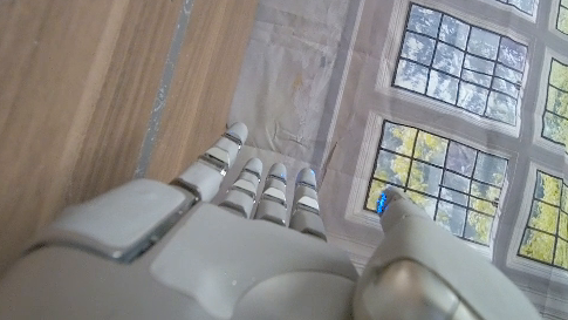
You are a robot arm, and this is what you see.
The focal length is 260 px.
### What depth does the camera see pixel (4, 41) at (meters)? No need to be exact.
roughly 0.10m

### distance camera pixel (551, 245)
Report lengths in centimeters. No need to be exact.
roughly 51cm

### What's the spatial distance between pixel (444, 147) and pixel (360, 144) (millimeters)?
roughly 167mm

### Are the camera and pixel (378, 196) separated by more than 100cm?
no

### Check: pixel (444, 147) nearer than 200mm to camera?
no

